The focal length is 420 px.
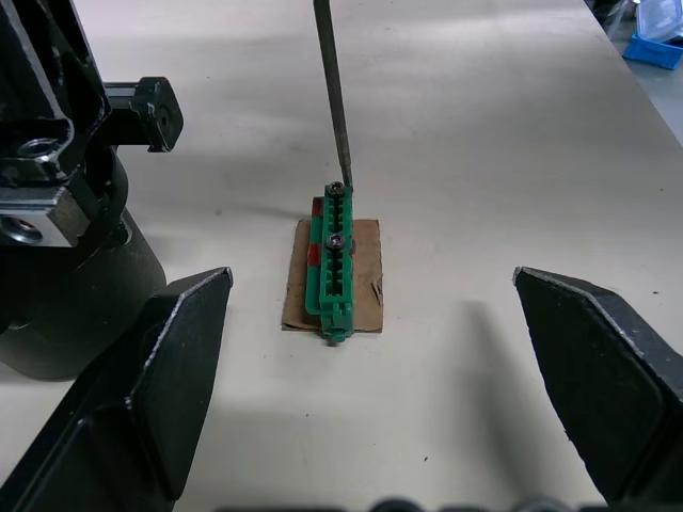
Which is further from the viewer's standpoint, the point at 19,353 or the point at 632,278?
the point at 632,278

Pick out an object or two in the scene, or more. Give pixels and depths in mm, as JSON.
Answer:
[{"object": "brown card square", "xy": [363, 280], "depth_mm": 119}, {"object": "small green terminal block", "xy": [334, 262], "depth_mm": 113}]

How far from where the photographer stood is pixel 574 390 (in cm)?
7.5

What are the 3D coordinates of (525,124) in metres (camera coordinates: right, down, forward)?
(0.075, -0.051, 0.164)

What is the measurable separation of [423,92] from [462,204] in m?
0.069

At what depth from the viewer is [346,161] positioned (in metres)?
0.127

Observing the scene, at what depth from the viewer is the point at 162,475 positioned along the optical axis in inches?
2.50

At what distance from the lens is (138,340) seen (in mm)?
64

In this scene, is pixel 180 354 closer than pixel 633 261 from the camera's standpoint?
Yes

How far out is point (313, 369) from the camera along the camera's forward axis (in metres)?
0.104

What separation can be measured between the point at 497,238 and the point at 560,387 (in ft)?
0.184

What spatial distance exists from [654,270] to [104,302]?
0.480 ft

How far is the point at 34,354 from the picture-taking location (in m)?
0.094

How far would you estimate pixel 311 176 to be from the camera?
0.147m

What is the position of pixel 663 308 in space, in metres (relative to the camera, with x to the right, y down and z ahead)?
(0.087, 0.015, 0.110)

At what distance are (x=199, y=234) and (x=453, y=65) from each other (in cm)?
14.1

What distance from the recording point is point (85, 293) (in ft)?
0.296

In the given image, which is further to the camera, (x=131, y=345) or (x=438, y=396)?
(x=438, y=396)
